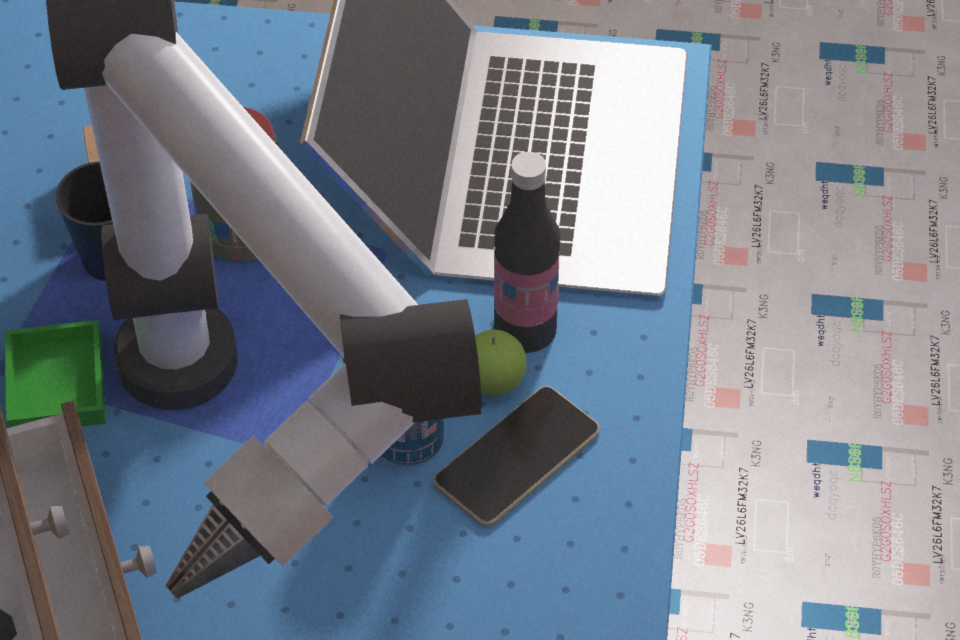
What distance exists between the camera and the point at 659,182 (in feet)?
7.299

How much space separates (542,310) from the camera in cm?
206.2

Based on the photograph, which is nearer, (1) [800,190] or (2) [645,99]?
(2) [645,99]

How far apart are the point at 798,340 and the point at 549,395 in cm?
108.2

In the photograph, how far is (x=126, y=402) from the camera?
81.55 inches

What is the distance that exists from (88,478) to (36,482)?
103 mm

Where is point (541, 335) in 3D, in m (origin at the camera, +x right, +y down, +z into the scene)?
(0.058, 0.015, 2.092)

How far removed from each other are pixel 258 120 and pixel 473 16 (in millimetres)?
1417

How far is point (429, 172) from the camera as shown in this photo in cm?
219.6

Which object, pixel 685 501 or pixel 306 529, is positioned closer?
pixel 306 529

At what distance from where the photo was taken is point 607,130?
2.269 m

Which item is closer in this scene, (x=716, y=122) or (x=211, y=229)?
(x=211, y=229)

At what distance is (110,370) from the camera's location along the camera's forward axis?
6.872 ft

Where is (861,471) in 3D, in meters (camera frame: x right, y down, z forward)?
(0.504, 0.200, 2.941)

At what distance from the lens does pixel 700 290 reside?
313.4cm

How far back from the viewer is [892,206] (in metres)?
3.231

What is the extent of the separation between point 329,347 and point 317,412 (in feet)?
1.726
